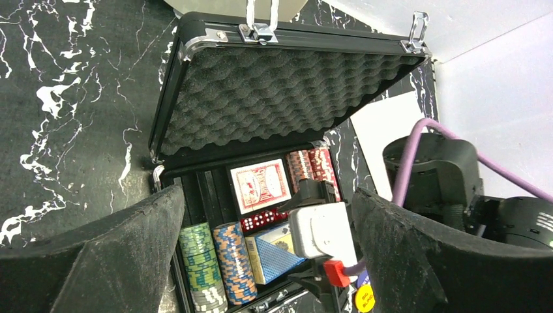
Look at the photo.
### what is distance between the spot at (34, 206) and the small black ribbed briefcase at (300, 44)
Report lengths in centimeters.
Around 32.3 centimeters

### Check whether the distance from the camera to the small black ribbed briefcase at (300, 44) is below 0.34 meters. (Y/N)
Y

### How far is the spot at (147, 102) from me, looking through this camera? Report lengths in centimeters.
Around 38.3 centimeters

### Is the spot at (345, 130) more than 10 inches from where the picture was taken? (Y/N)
Y

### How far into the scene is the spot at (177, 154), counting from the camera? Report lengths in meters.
Around 0.350 meters

